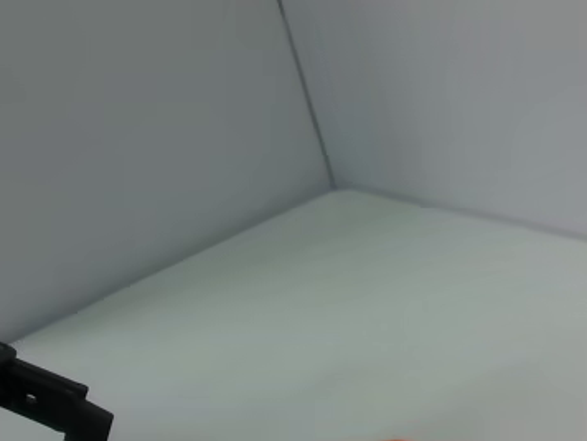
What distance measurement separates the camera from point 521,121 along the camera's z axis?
68.0cm

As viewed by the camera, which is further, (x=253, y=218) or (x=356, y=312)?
(x=253, y=218)

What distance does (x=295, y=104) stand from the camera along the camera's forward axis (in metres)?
0.910

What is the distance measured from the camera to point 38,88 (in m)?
0.787

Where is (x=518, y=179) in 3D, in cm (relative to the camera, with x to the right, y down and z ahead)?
(15.4, -2.8, 70.6)

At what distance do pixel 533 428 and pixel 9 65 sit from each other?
1.618 ft

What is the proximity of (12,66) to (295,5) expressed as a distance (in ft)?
0.815

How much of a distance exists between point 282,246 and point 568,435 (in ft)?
1.276

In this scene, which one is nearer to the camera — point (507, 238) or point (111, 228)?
point (507, 238)

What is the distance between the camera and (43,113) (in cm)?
79.2

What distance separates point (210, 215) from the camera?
88.0 cm

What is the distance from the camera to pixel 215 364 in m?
0.657

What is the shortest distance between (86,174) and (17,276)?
0.101 metres

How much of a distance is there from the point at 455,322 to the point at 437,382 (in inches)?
2.68

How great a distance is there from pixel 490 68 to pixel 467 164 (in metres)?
0.086

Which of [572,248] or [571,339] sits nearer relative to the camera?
[571,339]

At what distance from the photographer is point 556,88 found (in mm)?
641

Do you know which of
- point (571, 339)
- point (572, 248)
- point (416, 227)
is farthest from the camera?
point (416, 227)

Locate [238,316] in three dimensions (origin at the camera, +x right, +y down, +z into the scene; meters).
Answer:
(-0.040, 0.070, 0.723)

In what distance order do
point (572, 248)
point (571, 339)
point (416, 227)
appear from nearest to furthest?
1. point (571, 339)
2. point (572, 248)
3. point (416, 227)

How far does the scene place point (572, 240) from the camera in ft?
2.210

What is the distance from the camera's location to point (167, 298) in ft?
2.626

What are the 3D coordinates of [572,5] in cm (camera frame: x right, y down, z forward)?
(16.0, -12.3, 60.5)
